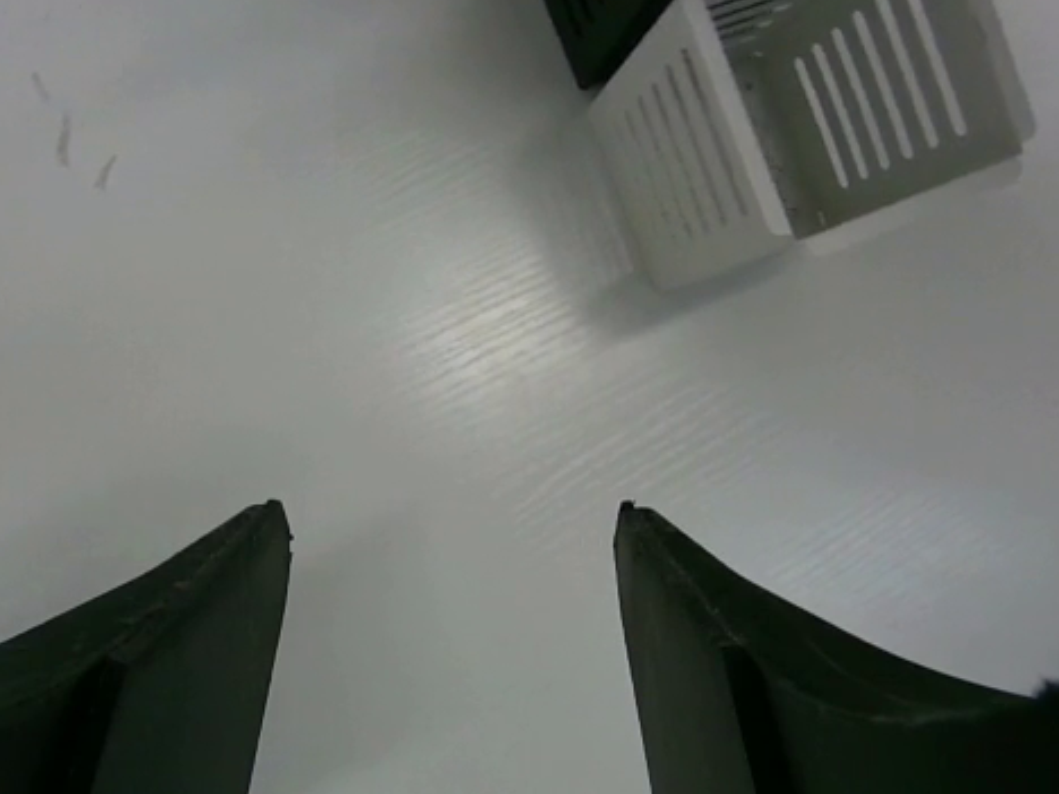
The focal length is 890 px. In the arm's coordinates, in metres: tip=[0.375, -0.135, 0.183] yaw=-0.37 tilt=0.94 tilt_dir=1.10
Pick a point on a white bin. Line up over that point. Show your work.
White bin: pixel (824, 82)
Spot straight below the gripper: (404, 499)
Gap right in the picture ≈ 0.147 m
Gap up in the picture ≈ 0.146 m
Picture right, in the arm's axes = (cos(yaw), sin(yaw)) = (cos(-0.37), sin(-0.37)) = (0.932, -0.362)
Picture up, in the arm's axes = (-sin(yaw), cos(yaw)) = (0.362, 0.932)
Move = gap right · picture right + gap up · picture up = 0.147 · (0.932, -0.362) + 0.146 · (0.362, 0.932) = (0.190, 0.083) m
New position = tip + move = (0.375, -0.135) + (0.190, 0.083) = (0.565, -0.052) m
Distance to move = √(0.190² + 0.083²) = 0.207 m
Lined up already (within 0.02 m)? 0.207 ≥ 0.02, so no
